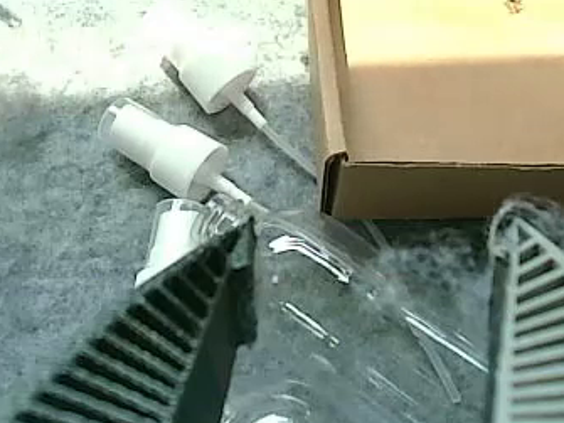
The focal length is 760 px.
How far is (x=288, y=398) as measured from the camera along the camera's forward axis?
0.232 meters

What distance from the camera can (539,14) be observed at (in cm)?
29.2

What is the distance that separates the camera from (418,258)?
0.822 feet

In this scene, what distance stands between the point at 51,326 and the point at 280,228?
7.8cm

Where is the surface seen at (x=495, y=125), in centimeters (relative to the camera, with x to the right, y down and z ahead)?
(7.6, -3.1, 27.0)

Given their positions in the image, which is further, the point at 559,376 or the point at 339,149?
the point at 339,149

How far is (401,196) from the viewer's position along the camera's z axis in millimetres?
237

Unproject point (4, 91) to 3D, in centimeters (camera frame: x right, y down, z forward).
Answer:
(-10.3, -4.4, 27.8)

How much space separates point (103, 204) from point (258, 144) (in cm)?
5.7

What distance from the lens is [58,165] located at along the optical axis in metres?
0.265

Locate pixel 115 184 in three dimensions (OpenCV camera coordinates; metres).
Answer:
(-0.058, -0.009, 0.263)

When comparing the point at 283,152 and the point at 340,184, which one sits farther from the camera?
the point at 283,152

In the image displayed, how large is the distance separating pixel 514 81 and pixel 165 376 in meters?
0.214

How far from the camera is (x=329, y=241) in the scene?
0.253 metres

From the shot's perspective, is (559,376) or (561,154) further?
(561,154)

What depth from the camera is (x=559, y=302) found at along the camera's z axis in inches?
4.25

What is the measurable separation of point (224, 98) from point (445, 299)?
0.100 meters

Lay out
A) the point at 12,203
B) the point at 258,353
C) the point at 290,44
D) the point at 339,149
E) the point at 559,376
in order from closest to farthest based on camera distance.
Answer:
the point at 559,376, the point at 339,149, the point at 258,353, the point at 12,203, the point at 290,44

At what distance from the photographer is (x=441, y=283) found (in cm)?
24.7

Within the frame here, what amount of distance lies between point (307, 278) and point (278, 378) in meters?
0.032

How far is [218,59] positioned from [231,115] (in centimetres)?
2.4

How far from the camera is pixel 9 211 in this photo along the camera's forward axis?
258mm

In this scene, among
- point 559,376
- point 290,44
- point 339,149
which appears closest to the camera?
point 559,376
